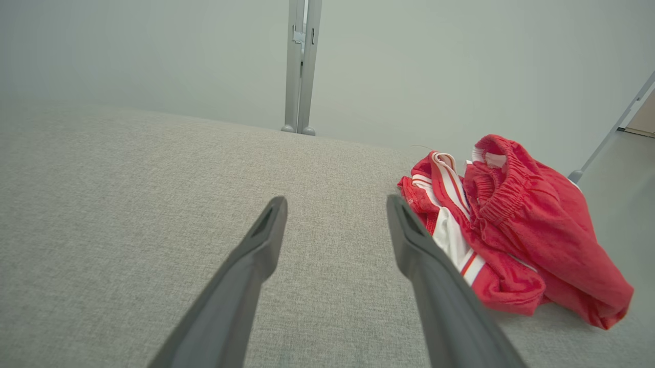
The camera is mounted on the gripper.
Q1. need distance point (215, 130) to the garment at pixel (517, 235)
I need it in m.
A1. 0.398 metres

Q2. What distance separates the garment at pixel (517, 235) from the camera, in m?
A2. 0.187 metres

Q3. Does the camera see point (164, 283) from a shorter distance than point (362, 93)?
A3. yep

